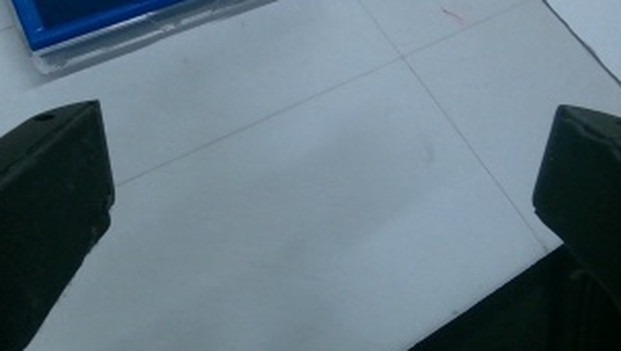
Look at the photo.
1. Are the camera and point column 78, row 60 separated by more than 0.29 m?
no
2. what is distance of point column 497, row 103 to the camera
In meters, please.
0.212 m
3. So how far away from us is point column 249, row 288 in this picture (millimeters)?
166 mm
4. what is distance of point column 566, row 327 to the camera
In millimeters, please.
177 mm
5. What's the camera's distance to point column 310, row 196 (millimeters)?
183 mm
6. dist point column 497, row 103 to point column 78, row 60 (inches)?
7.5 in
